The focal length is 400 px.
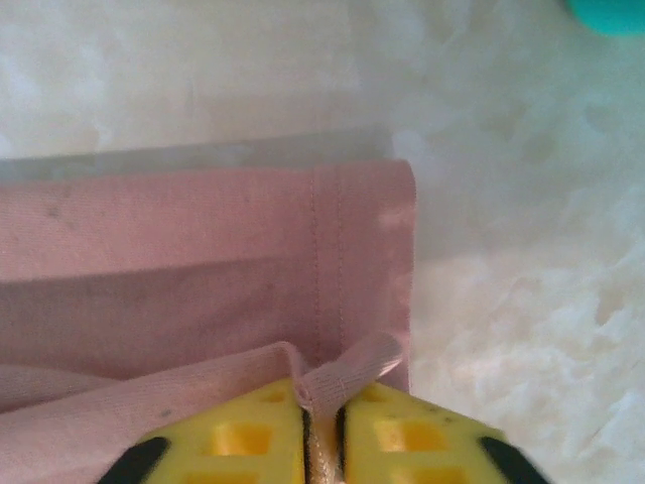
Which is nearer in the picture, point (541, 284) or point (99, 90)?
point (99, 90)

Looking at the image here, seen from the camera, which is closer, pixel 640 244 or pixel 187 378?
pixel 187 378

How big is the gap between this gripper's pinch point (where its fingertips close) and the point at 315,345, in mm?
26

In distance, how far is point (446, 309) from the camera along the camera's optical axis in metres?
0.131

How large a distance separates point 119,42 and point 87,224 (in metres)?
0.048

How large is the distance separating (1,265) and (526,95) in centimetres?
15.6

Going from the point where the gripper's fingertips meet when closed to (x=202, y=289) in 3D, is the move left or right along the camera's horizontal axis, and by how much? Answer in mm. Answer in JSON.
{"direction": "left", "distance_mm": 35}

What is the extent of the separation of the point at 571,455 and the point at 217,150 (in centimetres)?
17.1

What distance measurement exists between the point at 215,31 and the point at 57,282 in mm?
80

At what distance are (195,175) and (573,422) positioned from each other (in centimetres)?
16.1

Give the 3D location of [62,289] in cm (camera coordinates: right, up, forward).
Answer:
(-7.1, -1.2, 10.7)

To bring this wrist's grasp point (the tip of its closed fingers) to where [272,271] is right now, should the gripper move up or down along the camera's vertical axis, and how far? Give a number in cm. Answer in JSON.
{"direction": "up", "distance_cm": 2.8}

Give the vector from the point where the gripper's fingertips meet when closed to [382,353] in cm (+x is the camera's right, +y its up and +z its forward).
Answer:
(1.4, 1.0, 0.2)

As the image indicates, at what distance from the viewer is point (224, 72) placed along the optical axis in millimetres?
106

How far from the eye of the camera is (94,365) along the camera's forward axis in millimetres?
112

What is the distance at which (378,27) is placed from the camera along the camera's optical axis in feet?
0.358

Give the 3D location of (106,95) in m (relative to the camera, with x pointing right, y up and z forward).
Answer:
(-0.057, 0.040, 0.104)

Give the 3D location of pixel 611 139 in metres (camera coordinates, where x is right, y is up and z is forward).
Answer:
(0.092, 0.034, 0.125)

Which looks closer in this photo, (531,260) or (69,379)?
(69,379)

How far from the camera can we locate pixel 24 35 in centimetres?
9.9

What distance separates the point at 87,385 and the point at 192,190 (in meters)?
0.063

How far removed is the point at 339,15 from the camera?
107 mm

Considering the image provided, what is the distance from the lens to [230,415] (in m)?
0.072

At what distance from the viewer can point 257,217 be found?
0.363ft

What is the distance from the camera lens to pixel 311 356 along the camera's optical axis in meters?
0.119
